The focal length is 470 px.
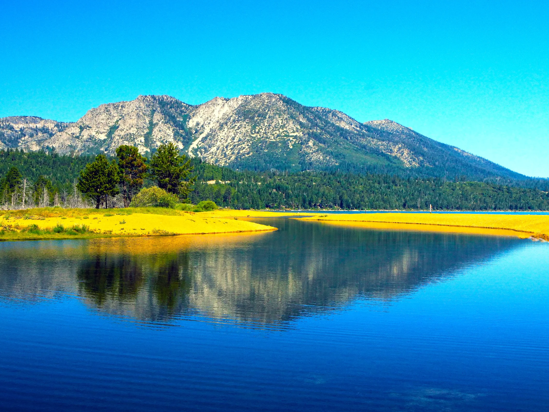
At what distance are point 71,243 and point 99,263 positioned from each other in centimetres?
1959

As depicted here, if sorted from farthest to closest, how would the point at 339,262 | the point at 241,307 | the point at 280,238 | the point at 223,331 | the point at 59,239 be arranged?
the point at 280,238 → the point at 59,239 → the point at 339,262 → the point at 241,307 → the point at 223,331

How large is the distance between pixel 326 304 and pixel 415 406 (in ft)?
45.4

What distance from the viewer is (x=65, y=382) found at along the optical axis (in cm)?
1538

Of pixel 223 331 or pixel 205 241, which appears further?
pixel 205 241

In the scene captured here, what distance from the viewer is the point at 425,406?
1371cm

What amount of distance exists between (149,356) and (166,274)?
1981 cm

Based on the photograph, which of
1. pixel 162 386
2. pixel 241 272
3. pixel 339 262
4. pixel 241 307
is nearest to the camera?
pixel 162 386

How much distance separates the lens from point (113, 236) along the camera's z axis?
232 ft

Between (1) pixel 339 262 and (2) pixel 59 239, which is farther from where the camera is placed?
(2) pixel 59 239

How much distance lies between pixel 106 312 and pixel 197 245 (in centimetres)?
3697

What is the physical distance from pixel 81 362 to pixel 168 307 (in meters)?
8.83

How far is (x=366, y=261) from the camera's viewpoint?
48.0 metres

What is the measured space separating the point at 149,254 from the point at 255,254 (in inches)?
448

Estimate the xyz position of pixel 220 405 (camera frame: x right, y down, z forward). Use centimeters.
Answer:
(-159, 591, 1386)

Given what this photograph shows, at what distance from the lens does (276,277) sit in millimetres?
36916

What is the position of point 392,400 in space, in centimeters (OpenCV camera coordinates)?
(361, 595, 1415)

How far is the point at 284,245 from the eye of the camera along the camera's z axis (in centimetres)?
6542

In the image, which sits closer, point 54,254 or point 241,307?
point 241,307

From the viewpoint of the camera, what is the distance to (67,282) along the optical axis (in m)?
33.4

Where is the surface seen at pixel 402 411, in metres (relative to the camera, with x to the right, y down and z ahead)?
(3.71, 5.97, 13.43)

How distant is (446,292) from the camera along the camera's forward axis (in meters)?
31.6

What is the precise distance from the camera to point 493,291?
32.1 meters
